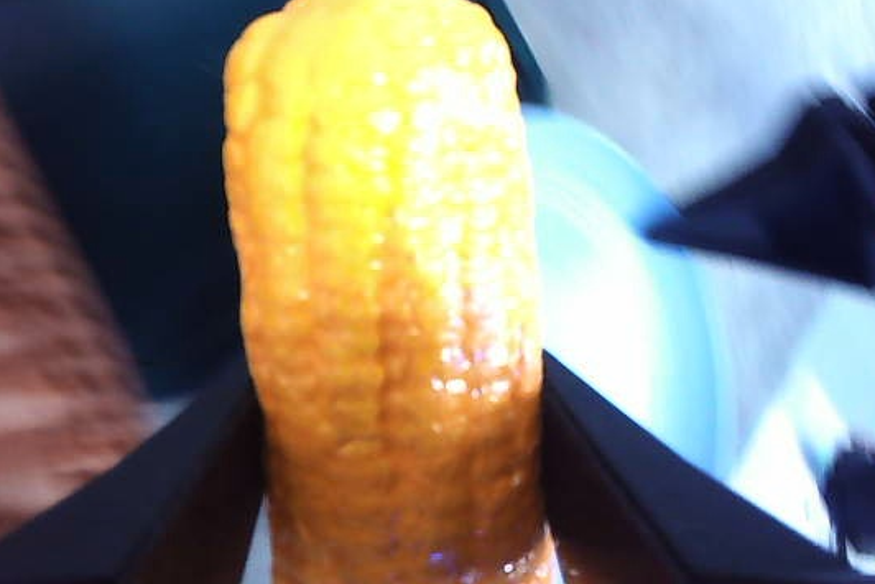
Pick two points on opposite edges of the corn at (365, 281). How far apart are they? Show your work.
Actual size ≈ 3.9 cm
Edge pixels: (241, 290), (536, 269)
Size in the image = sqrt((536 - 241)^2 + (290 - 269)^2) = 296 px
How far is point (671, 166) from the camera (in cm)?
47.3
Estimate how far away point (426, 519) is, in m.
0.088
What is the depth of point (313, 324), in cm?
8.9
